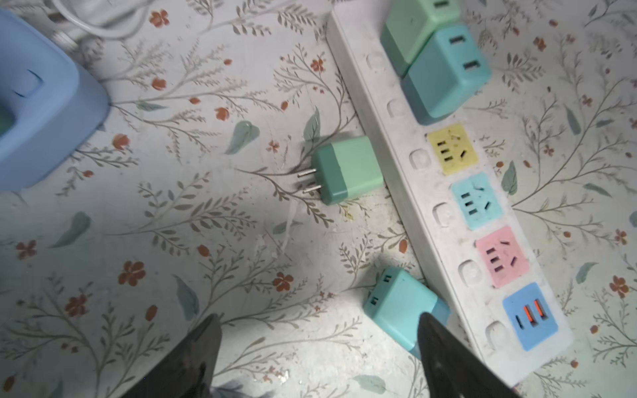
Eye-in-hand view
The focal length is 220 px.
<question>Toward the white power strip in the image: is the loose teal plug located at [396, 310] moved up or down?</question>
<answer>Up</answer>
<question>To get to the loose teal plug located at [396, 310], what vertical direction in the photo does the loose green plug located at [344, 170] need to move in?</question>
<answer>Down</answer>
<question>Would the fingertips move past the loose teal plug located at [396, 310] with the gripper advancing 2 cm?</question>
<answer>No</answer>
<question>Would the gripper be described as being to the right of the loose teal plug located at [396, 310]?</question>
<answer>No</answer>
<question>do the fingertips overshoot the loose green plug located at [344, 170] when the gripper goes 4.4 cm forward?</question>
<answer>No</answer>
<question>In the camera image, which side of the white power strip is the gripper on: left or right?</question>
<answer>Left</answer>
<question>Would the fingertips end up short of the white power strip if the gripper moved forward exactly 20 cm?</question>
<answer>No</answer>
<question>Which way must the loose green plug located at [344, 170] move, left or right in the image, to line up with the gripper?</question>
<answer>Left</answer>
